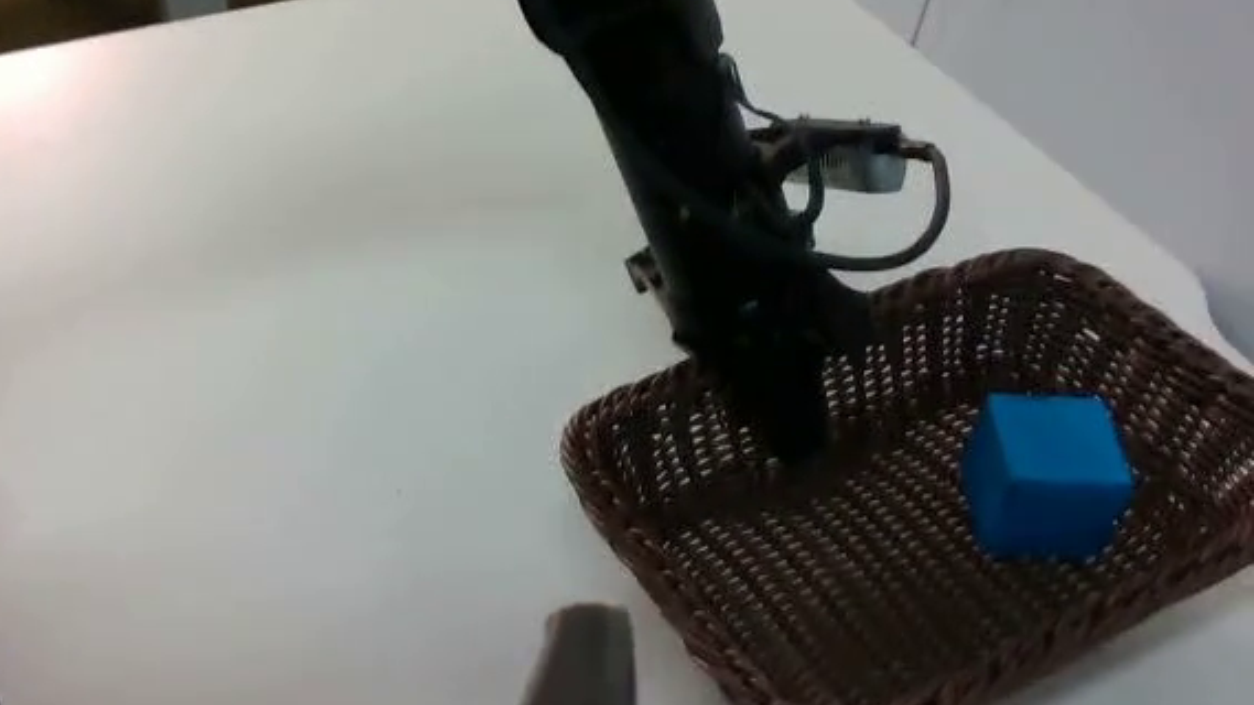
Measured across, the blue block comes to 8 cm.
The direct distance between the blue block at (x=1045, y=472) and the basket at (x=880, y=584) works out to 9 cm.
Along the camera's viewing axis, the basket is 61 cm out.
